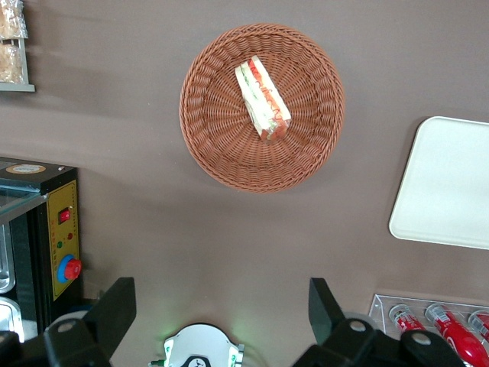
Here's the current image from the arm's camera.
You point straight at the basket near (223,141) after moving 0.03m to the left and 0.07m up.
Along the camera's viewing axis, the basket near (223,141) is 0.59m out.
